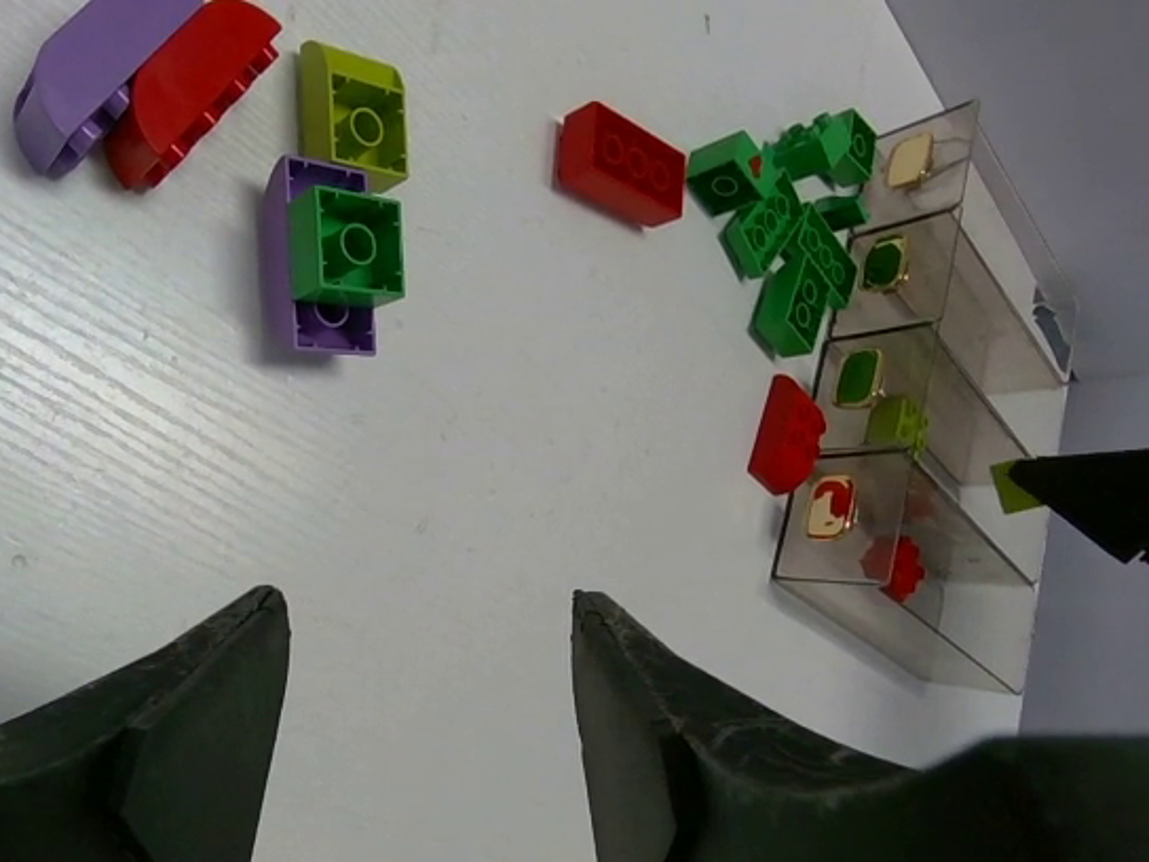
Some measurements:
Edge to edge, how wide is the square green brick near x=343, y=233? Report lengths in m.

About 0.036 m

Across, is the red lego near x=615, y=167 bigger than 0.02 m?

Yes

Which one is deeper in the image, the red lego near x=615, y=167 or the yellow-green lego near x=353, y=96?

The red lego

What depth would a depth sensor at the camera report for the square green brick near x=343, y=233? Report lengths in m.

About 0.258 m

